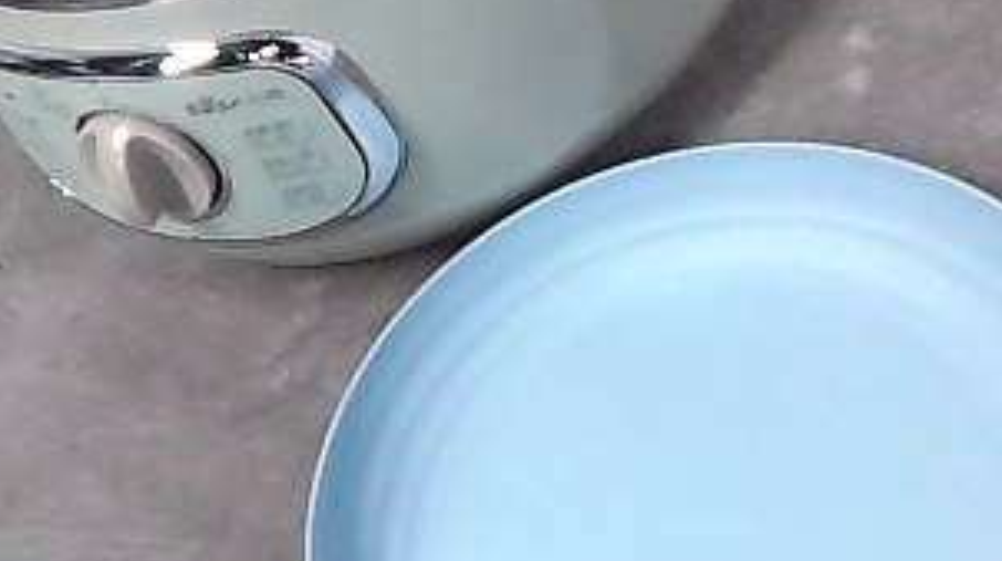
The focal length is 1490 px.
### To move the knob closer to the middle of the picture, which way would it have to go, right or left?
Right

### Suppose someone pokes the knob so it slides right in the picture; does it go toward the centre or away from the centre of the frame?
Toward the centre

